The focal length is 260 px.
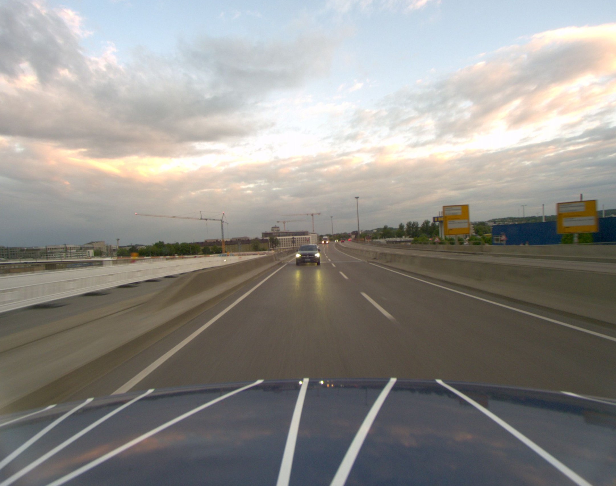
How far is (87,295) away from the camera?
9.65 m

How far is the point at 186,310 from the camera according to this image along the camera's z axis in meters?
5.98

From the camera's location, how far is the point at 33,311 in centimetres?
749

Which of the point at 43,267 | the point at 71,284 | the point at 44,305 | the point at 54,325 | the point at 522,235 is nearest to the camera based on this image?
the point at 54,325

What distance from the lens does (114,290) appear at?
12.0m

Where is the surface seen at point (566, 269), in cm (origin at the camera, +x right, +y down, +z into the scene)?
(1132, 119, 1137)

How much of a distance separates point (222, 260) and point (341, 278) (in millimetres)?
18197

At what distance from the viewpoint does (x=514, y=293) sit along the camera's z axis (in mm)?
7072

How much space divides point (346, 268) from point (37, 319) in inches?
560

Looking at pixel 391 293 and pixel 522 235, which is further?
pixel 522 235

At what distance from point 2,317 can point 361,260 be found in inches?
843

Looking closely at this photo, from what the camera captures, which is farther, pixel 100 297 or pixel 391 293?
pixel 100 297

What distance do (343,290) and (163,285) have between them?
9.56 meters

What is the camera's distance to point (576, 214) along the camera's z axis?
28.9 meters

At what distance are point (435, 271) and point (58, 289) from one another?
1435 cm

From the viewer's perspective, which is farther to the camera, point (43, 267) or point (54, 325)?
point (43, 267)

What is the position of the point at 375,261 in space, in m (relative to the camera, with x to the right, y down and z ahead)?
(5.61, 1.55, 21.44)

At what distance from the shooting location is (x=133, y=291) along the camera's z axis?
11.6 metres

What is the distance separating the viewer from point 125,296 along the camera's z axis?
1010 centimetres

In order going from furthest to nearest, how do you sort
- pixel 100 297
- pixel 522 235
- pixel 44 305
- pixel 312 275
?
pixel 522 235 → pixel 312 275 → pixel 100 297 → pixel 44 305

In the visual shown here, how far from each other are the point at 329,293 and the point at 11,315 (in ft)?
29.5

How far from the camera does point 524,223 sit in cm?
6521

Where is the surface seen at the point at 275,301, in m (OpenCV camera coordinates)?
(-0.99, 1.77, 7.72)
